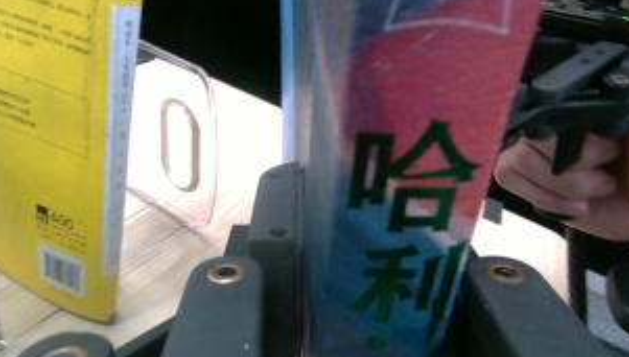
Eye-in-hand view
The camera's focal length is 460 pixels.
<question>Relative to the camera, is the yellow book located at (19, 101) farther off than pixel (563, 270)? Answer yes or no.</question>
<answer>no</answer>
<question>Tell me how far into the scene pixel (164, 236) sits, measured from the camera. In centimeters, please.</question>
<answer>37.3 centimeters</answer>
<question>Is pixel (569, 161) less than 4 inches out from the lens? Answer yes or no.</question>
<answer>no</answer>
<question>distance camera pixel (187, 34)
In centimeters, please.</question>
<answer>142.3 centimeters</answer>
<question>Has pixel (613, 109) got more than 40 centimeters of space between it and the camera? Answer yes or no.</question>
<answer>no</answer>
